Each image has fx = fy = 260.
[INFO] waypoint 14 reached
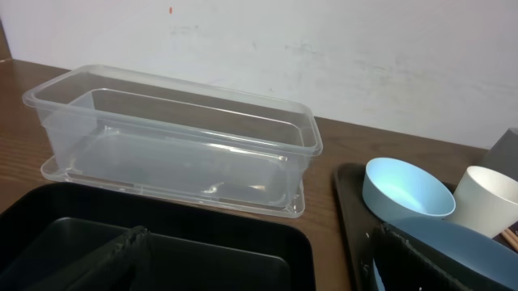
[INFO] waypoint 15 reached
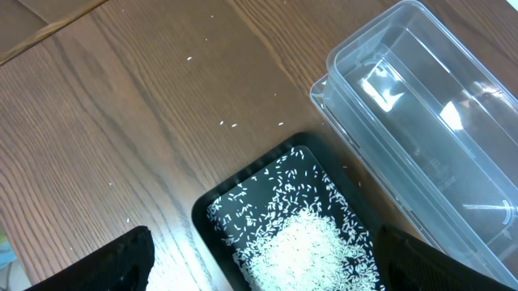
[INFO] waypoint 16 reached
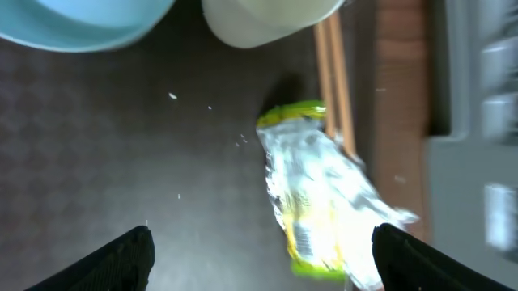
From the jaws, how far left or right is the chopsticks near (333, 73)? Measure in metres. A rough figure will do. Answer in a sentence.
I need to move sideways to line up with the chopsticks near (333, 73), and the move is 0.06 m to the right.
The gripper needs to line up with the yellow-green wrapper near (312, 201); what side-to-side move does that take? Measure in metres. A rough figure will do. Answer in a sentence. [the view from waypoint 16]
Seen from the wrist camera, the yellow-green wrapper near (312, 201) is offset from the fingertips by 0.04 m to the right.
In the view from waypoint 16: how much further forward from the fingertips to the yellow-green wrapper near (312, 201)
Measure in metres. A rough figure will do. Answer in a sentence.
The approach depth from the fingertips to the yellow-green wrapper near (312, 201) is about 0.08 m.
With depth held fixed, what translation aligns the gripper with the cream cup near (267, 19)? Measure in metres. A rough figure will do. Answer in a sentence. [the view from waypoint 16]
You point straight at the cream cup near (267, 19) after moving 0.00 m to the right and 0.07 m up.
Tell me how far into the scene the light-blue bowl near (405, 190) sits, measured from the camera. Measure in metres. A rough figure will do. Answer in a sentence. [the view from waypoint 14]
The camera sees the light-blue bowl near (405, 190) at a depth of 0.41 m.
